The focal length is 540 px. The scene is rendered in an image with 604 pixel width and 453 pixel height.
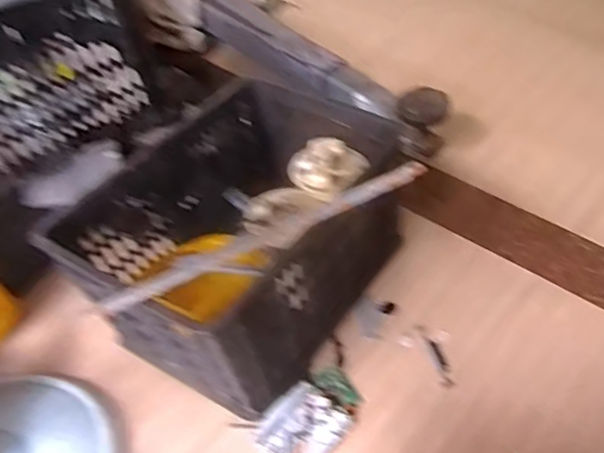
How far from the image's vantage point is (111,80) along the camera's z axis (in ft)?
3.481

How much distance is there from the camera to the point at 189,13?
5.639 ft

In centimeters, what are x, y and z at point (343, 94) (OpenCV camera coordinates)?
(11.2, -31.7, 137.9)

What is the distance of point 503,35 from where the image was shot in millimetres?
1645

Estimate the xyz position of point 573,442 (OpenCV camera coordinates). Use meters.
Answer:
(0.419, 0.334, 0.752)

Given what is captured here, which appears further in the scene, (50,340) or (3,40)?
(50,340)

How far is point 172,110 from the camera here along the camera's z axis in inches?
44.07

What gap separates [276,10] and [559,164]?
1.062m

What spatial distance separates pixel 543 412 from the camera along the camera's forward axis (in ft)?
2.591

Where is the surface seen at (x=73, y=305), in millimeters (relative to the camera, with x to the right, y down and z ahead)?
(-407, 153, 1108)

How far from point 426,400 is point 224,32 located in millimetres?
1260

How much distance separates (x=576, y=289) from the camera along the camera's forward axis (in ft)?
3.148

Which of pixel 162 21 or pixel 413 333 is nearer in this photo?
pixel 413 333

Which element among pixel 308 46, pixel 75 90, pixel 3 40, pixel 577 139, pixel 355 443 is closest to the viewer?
pixel 355 443

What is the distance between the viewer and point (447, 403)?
0.840 meters

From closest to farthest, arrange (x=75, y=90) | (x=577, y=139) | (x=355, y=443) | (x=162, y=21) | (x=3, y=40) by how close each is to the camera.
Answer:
(x=355, y=443)
(x=3, y=40)
(x=75, y=90)
(x=577, y=139)
(x=162, y=21)

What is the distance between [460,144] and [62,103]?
814 mm

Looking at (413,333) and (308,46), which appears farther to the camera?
(308,46)

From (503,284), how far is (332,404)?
1.312 ft

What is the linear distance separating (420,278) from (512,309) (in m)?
0.184

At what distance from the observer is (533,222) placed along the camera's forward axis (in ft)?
3.653

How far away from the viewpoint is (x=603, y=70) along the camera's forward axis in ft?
4.729

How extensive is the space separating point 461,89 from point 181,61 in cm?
75.5
